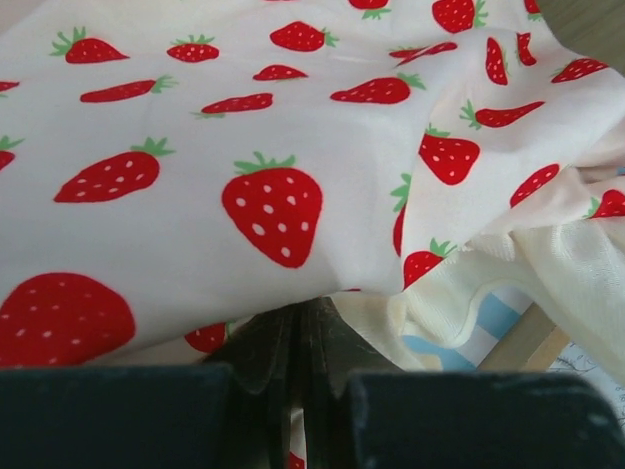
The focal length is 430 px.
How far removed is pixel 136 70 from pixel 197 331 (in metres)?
0.08

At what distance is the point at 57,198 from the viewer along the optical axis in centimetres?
9.5

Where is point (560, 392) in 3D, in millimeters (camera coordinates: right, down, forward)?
(19, 12, 32)

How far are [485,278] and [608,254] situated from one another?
4.3 cm

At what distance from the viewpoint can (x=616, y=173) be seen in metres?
0.14

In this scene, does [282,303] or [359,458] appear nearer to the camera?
[359,458]

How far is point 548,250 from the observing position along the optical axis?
0.442 ft

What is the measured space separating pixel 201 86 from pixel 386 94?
0.05 meters

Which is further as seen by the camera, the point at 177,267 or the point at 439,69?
the point at 439,69

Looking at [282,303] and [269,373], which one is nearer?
[269,373]

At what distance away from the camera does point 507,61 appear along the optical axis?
14.5 cm

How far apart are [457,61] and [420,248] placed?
59 mm

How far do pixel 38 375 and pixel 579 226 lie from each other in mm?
143

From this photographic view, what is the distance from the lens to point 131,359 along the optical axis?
0.09 meters

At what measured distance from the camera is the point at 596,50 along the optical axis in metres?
0.25

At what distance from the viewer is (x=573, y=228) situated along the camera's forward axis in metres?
0.13

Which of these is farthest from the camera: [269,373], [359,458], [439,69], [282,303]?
[439,69]

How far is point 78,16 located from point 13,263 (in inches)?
3.55

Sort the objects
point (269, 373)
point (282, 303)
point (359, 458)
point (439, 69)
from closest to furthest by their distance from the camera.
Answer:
point (359, 458), point (269, 373), point (282, 303), point (439, 69)

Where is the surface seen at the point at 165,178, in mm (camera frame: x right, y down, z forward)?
(-33, -12, 96)

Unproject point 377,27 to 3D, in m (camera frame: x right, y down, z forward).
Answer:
(0.023, -0.072, 0.151)

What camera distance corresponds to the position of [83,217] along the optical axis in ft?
0.30

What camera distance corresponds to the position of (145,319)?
0.281ft
